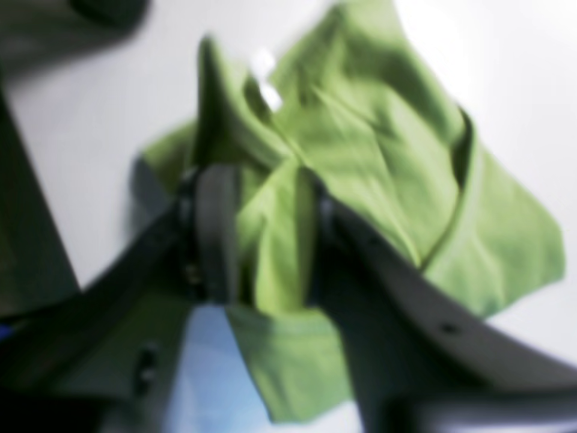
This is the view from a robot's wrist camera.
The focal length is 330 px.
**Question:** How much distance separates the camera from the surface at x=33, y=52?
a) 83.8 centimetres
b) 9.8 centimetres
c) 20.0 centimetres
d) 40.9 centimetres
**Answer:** c)

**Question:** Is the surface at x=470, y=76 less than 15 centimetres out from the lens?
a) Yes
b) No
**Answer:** b)

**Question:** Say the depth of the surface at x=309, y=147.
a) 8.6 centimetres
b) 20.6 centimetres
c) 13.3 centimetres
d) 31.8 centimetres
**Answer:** b)

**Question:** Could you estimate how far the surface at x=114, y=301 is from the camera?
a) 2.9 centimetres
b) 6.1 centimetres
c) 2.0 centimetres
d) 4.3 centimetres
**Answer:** b)

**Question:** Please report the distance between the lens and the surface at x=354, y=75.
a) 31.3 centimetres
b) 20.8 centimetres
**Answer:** b)

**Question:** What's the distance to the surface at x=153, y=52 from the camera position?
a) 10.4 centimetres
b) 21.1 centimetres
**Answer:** b)

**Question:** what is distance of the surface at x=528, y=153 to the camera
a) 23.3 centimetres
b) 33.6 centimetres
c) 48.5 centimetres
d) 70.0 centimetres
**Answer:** a)

